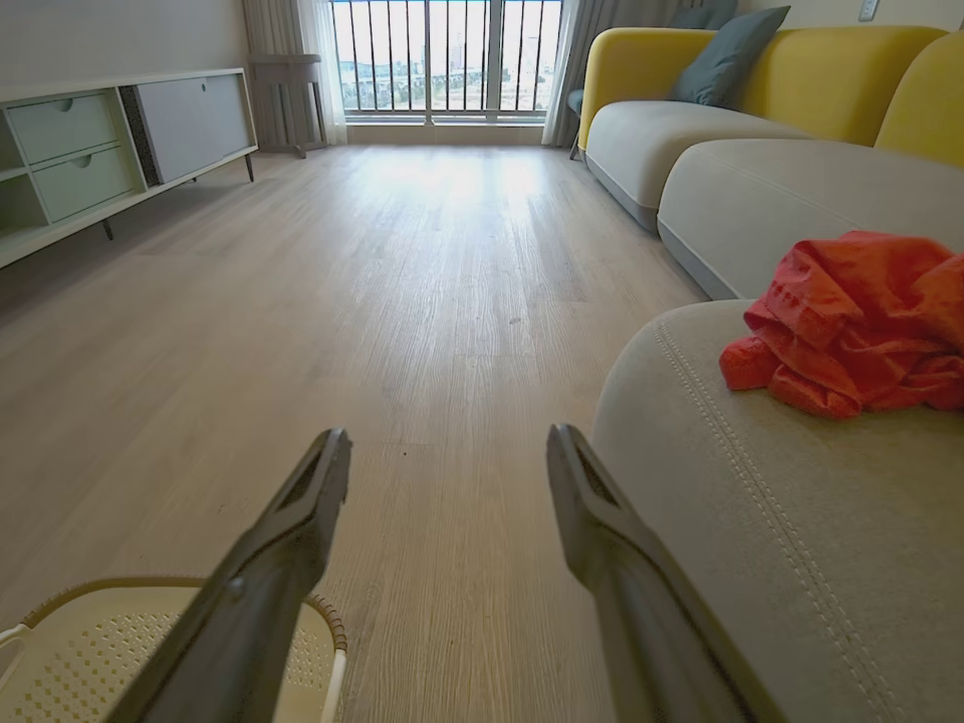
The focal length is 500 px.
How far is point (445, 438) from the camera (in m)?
0.848
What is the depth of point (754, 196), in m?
1.014
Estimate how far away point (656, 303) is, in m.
1.265
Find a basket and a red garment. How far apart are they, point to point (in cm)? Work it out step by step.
Basket: pixel (89, 636), depth ≈ 43.0 cm
Red garment: pixel (884, 314), depth ≈ 27.8 cm
Offset across the image ≈ 62.9 cm
Depth offset = 43.0 − 27.8 = 15.2 cm
Distance = √(offset across the image² + depth offset²) = √(62.9² + 15.2²) = 64.7 cm
